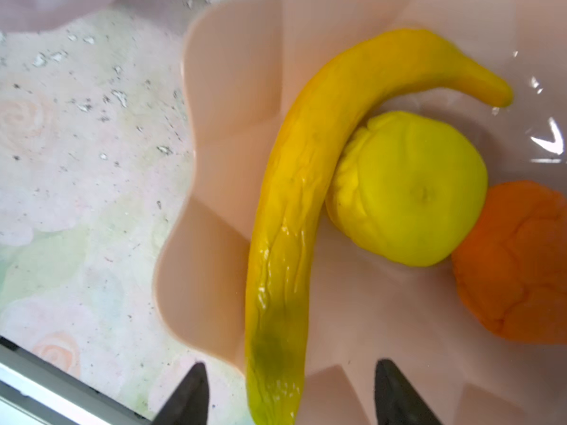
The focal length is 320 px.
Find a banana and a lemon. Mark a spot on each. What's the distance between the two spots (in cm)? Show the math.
Banana: pixel (297, 174), depth ≈ 12.1 cm
Lemon: pixel (412, 187), depth ≈ 12.5 cm
Gap in the image plane ≈ 4.5 cm
Depth gap = 12.5 - 12.1 = 0.4 cm
Total distance = √(gap in the image plane² + depth gap²) = √(4.5² + 0.4²) = 4.5 cm
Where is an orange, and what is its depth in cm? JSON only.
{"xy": [531, 261], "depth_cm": 12.7}
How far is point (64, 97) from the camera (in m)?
0.185
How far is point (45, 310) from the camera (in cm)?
18.9
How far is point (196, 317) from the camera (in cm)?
12.5
